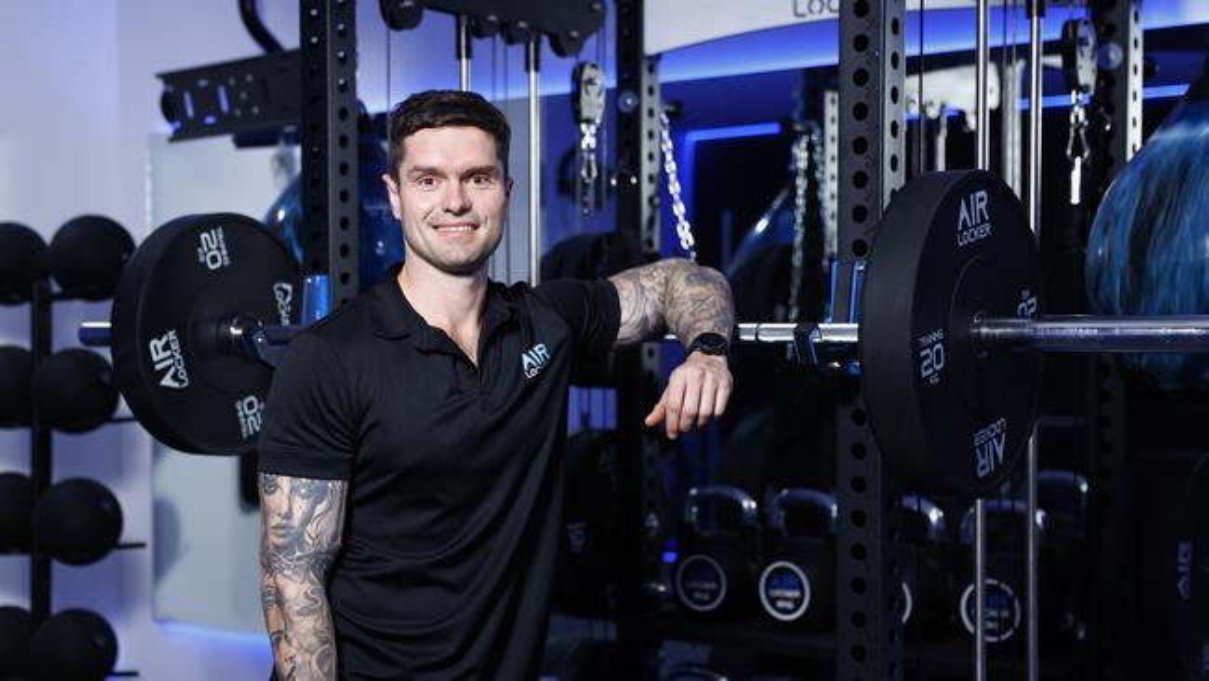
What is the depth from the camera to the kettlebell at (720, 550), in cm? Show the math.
Edge pixels: (728, 486), (706, 617)
Actual span across the view ≈ 31.0 cm
Apparent span = √((728 − 706)² + (617 − 486)²) = 133 px
Focal length ≈ 1440 px
Depth = focal length × actual span ÷ apparent span = 1440 × 31.0 ÷ 133 = 335.6 cm
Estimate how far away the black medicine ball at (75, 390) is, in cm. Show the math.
Edge pixels: (32, 392), (118, 392)
Actual span across the view ≈ 26.9 cm
Apparent span = 118 − 32 = 86 px
Depth = focal length × actual span ÷ apparent span = 1440 × 26.9 ÷ 86 = 450.4 cm
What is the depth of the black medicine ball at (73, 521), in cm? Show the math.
Edge pixels: (33, 521), (123, 521)
Actual span across the view ≈ 28.5 cm
Apparent span = 123 − 33 = 90 px
Depth = focal length × actual span ÷ apparent span = 1440 × 28.5 ÷ 90 = 456.0 cm
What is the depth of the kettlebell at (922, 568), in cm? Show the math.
Edge pixels: (923, 498), (926, 640)
Actual span across the view ≈ 31.0 cm
Apparent span = √((926 − 923)² + (640 − 498)²) = 142 px
Depth = focal length × actual span ÷ apparent span = 1440 × 31.0 ÷ 142 = 314.4 cm
